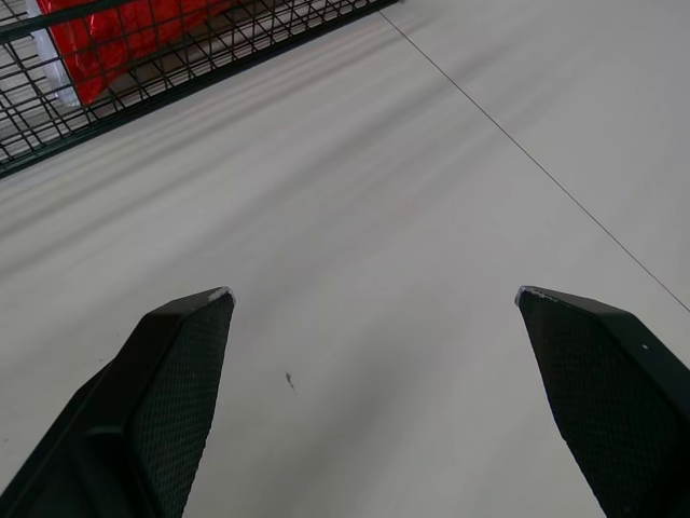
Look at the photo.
How far back from the lens is the spot at (293, 175)? I'd estimate 26.7 centimetres.
I'm trying to tell which is farther from the camera, the spot at (555, 329) or the spot at (216, 182). Farther: the spot at (216, 182)
Tell me the distance from the camera to the spot at (657, 274). 29.5 centimetres.
